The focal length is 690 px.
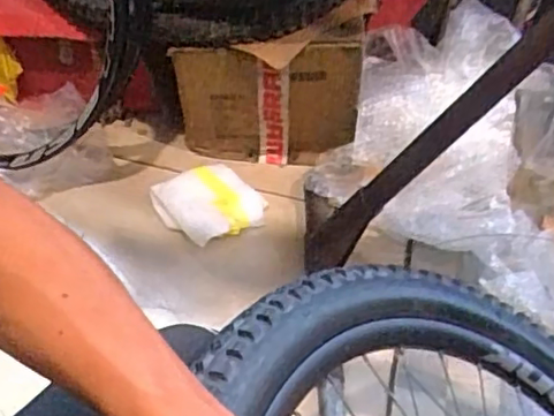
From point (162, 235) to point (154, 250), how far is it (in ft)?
0.104

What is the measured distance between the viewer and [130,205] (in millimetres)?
1095

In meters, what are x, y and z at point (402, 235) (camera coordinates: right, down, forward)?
(0.187, 0.042, 1.066)

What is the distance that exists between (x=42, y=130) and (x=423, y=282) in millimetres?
740

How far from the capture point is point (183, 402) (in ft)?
1.249

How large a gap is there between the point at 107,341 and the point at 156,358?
1.19 inches

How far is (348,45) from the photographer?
3.410ft

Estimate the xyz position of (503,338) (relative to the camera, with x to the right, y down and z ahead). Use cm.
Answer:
(22.9, 13.2, 72.8)

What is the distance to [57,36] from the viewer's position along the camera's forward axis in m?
1.136

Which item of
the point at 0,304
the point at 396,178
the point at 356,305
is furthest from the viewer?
the point at 396,178

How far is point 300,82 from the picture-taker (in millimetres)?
1094

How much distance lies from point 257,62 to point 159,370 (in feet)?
2.379

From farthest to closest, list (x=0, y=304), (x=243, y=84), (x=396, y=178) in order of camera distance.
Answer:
(x=243, y=84) > (x=396, y=178) > (x=0, y=304)

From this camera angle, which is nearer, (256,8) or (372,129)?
(256,8)

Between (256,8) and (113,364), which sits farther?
(256,8)

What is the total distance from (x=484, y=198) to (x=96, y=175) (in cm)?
62.9

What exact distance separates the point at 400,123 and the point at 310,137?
0.157 meters

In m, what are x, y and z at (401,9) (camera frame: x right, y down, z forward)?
(0.226, -0.366, 1.297)

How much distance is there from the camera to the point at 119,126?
1.246 metres

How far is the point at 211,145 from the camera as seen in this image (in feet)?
3.946

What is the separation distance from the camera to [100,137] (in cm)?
118.6

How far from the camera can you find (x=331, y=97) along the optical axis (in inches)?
44.05

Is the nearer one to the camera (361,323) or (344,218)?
(361,323)
